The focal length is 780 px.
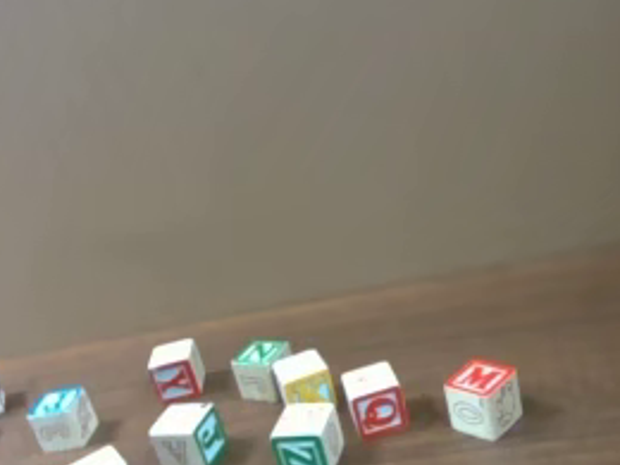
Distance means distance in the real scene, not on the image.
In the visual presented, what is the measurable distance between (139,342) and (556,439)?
14.93 inches

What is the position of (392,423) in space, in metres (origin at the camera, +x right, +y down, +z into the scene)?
(0.048, 0.112, 0.442)

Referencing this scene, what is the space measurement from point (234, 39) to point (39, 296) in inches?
10.94

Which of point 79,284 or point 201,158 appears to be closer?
point 201,158

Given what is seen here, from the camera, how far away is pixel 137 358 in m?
0.629

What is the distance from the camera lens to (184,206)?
2.080 ft

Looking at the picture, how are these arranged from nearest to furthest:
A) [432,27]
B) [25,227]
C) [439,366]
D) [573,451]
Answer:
[573,451] < [439,366] < [432,27] < [25,227]

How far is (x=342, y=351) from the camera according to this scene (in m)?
0.553

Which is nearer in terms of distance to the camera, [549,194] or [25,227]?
[549,194]

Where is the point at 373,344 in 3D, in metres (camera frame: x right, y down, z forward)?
(0.046, 0.081, 0.552)

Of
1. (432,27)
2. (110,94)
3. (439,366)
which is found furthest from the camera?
(110,94)

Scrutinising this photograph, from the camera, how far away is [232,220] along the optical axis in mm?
635

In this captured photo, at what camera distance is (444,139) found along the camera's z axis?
0.593m

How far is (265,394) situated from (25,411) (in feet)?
0.668

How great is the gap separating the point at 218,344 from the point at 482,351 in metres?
0.219

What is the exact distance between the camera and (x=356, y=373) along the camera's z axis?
459mm

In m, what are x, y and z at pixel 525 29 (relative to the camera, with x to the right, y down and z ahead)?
(0.156, -0.145, 0.560)

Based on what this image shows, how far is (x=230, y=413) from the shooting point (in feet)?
1.682

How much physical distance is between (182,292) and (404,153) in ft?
0.721

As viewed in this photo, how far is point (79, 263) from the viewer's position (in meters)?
0.662

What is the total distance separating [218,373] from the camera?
569mm

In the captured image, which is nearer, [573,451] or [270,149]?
[573,451]

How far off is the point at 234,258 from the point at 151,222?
72 mm
